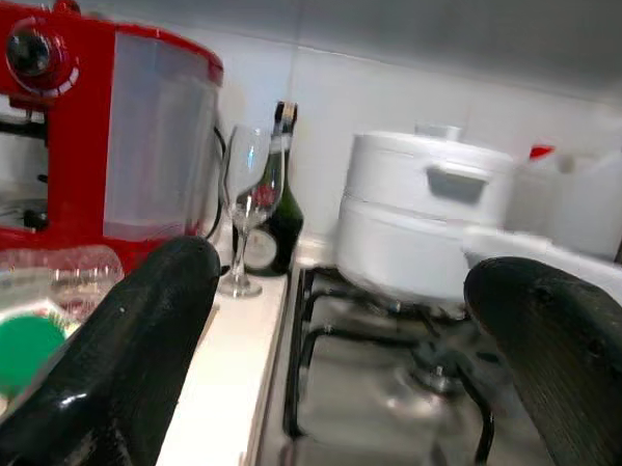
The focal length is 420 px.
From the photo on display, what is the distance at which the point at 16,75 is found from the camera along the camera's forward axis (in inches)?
16.47

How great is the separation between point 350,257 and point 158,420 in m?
0.41

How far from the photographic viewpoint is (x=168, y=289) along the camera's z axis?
0.243 feet

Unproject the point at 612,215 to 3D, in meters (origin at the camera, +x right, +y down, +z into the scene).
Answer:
(0.352, -0.021, 0.485)

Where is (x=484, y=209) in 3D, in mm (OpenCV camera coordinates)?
(175, -24, 421)

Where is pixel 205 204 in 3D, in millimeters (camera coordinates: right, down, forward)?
(-160, -43, 630)

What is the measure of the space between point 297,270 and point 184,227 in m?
0.17

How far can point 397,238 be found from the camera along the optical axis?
431mm

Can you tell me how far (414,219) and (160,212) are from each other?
0.28 meters

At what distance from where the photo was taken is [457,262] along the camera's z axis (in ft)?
1.40

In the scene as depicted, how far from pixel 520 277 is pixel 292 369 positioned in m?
0.28

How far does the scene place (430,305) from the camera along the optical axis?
44.8 centimetres

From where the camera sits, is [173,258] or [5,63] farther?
[5,63]

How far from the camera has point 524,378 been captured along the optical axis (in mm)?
81

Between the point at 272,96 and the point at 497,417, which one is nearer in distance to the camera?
the point at 497,417

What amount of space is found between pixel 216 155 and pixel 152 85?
209 millimetres

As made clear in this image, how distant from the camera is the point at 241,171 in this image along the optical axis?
48.3 centimetres

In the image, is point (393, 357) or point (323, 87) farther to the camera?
point (323, 87)

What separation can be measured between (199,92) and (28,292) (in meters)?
0.36

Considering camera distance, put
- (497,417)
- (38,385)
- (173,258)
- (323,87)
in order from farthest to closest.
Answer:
1. (323,87)
2. (497,417)
3. (173,258)
4. (38,385)

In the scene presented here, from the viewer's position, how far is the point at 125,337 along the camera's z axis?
0.201 ft

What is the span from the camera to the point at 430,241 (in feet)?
1.39

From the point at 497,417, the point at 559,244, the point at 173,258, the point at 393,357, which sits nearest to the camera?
the point at 173,258
